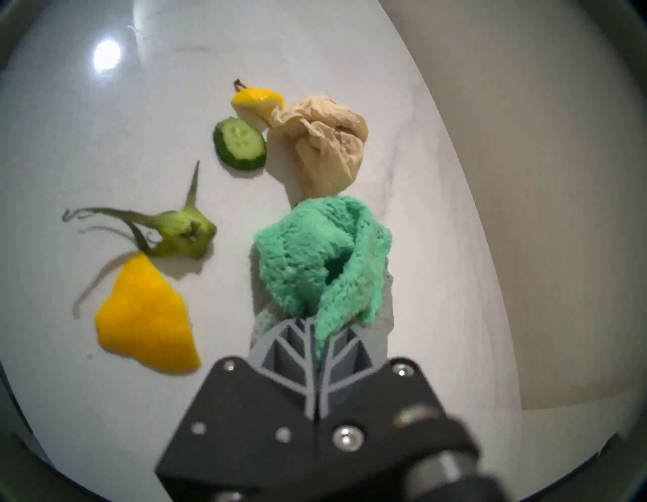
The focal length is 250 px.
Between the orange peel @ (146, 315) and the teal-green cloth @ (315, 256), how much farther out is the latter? about 3.1 cm
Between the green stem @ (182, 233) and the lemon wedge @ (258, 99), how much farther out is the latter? about 4.5 cm
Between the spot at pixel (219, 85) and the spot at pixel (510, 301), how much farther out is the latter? about 69.3 cm
